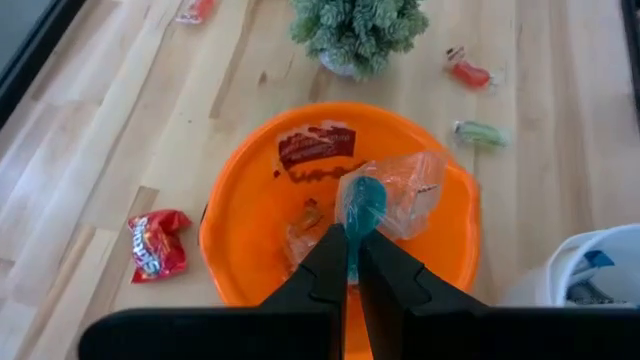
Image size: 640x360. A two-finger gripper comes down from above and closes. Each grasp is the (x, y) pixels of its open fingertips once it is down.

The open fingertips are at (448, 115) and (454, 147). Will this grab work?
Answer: No

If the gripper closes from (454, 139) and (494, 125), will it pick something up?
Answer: No

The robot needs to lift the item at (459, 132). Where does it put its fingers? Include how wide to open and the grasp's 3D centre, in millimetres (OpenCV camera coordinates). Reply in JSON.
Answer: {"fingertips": [[476, 117], [477, 149]], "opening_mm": 41, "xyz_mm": [175, -57, 367]}

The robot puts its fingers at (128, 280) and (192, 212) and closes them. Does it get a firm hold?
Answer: No

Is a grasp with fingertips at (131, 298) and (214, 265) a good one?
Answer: No

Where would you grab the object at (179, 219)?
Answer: [[128, 250], [198, 240]]

